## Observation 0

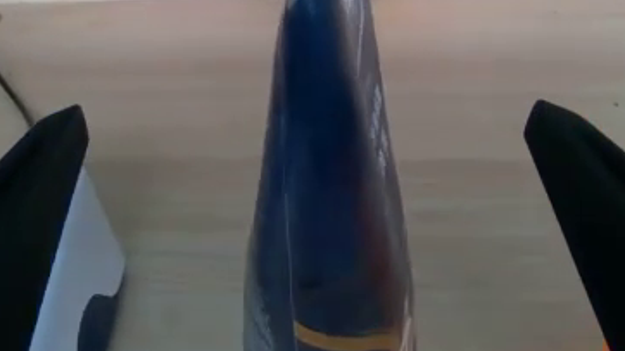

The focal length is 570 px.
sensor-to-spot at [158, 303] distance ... 0.250 m
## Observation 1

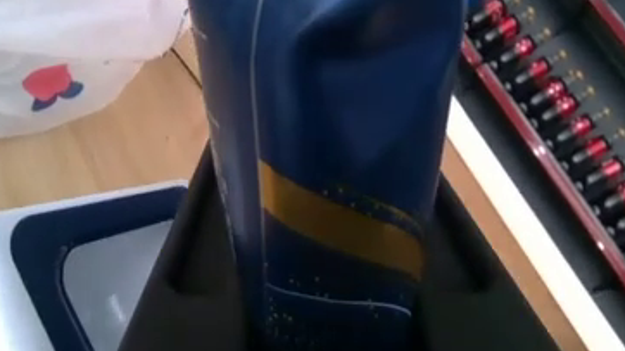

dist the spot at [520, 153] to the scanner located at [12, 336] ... 1.822 m
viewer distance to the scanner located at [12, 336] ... 0.118 m
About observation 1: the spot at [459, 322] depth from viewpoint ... 0.076 m
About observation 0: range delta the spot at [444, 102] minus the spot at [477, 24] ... -0.064 m
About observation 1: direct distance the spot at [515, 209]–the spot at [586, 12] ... 1.611 m
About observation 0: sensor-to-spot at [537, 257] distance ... 0.267 m
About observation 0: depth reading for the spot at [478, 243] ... 0.273 m
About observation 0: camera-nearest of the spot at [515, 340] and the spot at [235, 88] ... the spot at [515, 340]
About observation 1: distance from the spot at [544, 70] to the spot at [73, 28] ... 1.819 m
